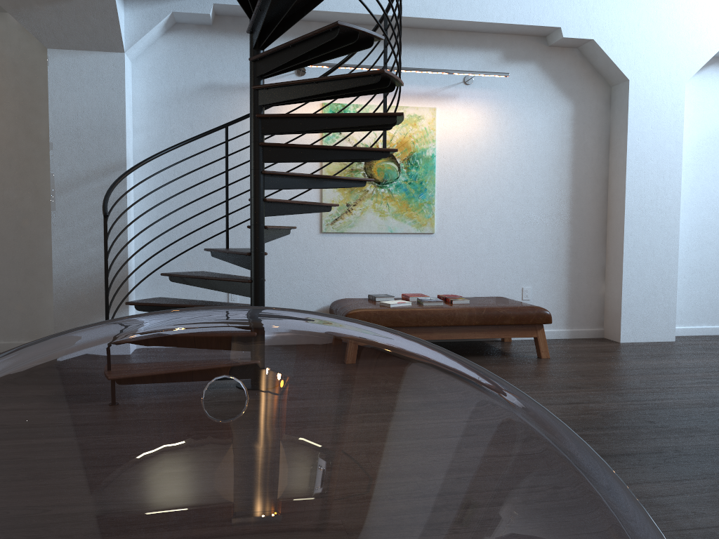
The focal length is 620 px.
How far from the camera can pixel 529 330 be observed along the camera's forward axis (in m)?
5.34

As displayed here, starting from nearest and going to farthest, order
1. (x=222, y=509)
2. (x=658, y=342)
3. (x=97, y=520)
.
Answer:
(x=97, y=520), (x=222, y=509), (x=658, y=342)

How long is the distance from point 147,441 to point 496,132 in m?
5.95

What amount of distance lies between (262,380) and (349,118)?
12.3ft

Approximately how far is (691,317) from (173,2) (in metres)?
5.92

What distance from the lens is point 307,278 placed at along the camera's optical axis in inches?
230

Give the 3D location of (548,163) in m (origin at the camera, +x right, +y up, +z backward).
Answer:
(1.88, 1.06, -6.19)

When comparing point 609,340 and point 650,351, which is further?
point 609,340

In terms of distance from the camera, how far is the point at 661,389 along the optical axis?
4.30 meters

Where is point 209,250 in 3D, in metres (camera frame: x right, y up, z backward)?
(-1.20, 0.15, -4.98)

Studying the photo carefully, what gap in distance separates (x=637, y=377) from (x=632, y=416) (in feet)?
3.54

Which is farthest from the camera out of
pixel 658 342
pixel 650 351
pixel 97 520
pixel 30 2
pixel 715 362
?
pixel 658 342

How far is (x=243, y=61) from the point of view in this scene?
562cm

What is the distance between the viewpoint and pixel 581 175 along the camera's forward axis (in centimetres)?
626

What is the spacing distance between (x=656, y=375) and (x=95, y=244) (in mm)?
4610

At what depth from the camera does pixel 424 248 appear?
19.8 ft

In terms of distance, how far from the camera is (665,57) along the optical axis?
6011 millimetres

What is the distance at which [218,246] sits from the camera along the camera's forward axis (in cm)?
569

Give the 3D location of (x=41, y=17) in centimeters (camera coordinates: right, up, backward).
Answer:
(-248, 197, -486)

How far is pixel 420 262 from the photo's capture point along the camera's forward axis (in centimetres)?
603

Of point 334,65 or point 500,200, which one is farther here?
point 500,200

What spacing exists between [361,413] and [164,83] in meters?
5.56
